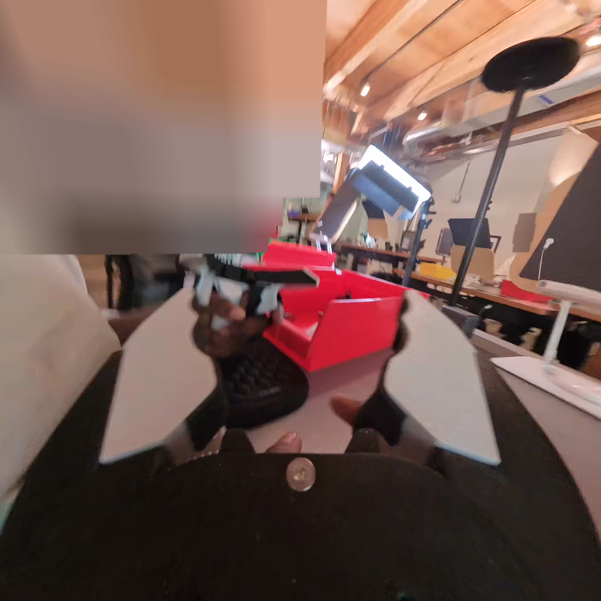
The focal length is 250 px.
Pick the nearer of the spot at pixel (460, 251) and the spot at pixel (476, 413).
The spot at pixel (476, 413).
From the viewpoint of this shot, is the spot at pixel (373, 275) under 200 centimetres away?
No.
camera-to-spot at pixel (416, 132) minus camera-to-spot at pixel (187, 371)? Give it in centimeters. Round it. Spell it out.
Four hundred centimetres.
